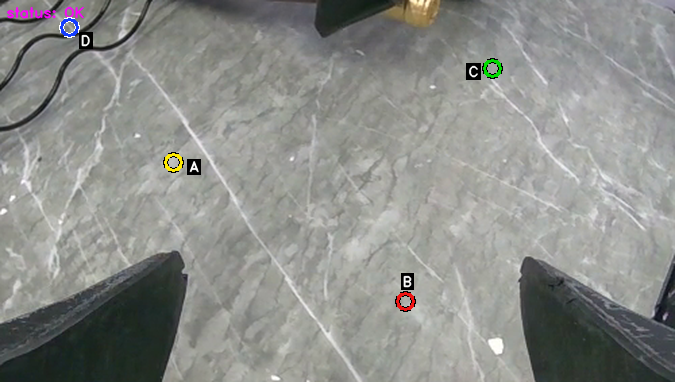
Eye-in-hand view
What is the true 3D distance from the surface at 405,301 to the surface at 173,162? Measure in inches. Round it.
7 in
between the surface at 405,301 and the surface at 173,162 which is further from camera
the surface at 173,162
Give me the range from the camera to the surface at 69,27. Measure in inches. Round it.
19 in
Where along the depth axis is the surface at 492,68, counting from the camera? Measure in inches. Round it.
19 in
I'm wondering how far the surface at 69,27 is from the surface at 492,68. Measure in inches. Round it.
13 in
